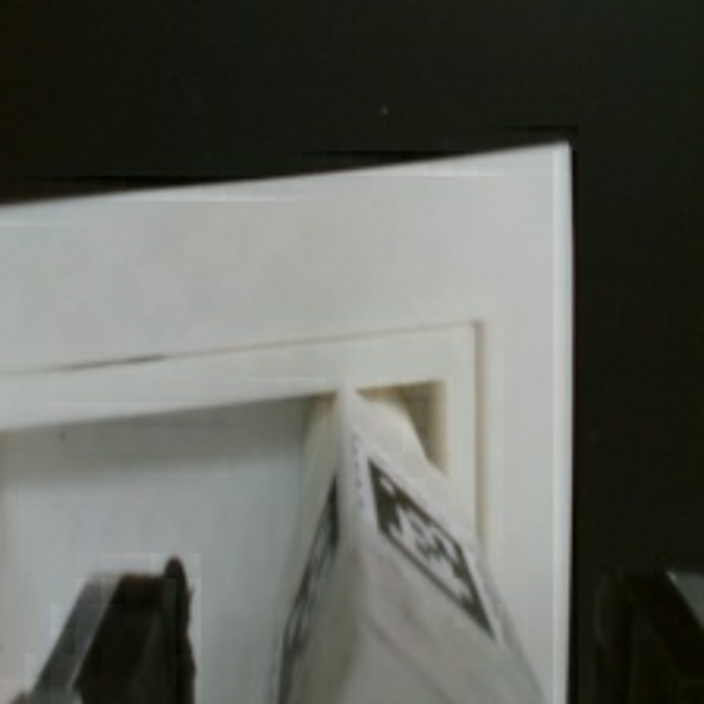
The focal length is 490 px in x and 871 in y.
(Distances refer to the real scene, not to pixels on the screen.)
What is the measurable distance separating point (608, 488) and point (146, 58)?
0.149 meters

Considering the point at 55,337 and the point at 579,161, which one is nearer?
the point at 55,337

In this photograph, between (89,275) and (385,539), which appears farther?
(89,275)

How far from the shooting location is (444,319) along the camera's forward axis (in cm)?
11.6

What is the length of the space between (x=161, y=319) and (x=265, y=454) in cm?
4.0

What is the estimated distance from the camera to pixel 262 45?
0.134 meters

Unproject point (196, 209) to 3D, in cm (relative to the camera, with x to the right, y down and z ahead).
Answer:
(-3.6, -1.7, 11.1)

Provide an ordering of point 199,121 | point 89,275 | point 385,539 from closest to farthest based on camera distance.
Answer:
point 385,539, point 89,275, point 199,121

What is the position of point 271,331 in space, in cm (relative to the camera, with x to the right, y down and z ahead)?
(-2.0, -0.2, 11.4)

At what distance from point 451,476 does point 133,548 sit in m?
0.091

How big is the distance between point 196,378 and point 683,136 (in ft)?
0.449

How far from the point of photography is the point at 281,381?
11.5 cm

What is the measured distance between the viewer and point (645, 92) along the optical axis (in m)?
0.139

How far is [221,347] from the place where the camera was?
114 millimetres

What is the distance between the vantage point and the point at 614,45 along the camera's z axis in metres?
0.137

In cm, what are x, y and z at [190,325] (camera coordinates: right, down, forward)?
(-3.8, -0.3, 11.3)

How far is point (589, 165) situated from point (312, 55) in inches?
3.11

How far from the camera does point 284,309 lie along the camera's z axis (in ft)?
0.373

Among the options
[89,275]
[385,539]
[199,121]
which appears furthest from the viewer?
[199,121]

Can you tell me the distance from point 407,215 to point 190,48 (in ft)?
0.215

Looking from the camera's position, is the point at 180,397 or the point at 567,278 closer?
the point at 180,397

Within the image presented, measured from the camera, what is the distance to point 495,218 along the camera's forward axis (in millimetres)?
115

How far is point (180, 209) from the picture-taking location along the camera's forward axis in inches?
4.36
